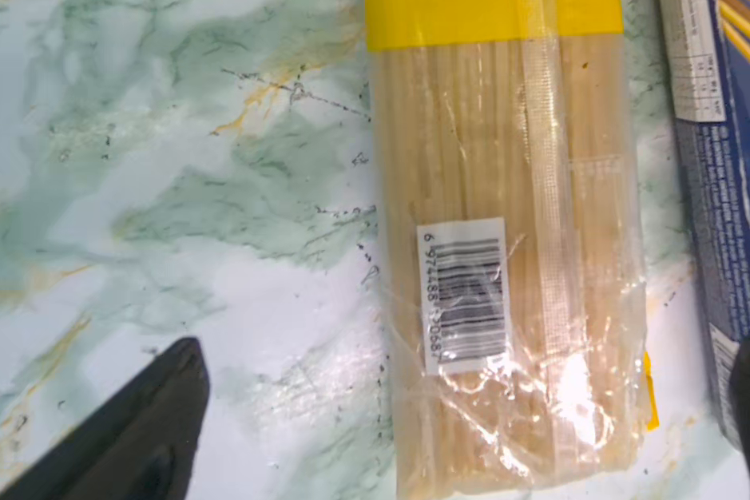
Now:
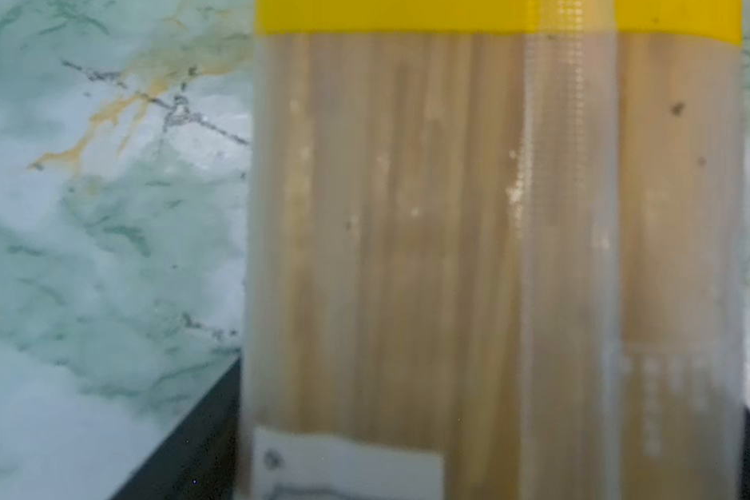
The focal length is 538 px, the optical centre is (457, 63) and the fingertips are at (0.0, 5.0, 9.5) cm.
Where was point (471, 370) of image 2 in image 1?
[511, 181]
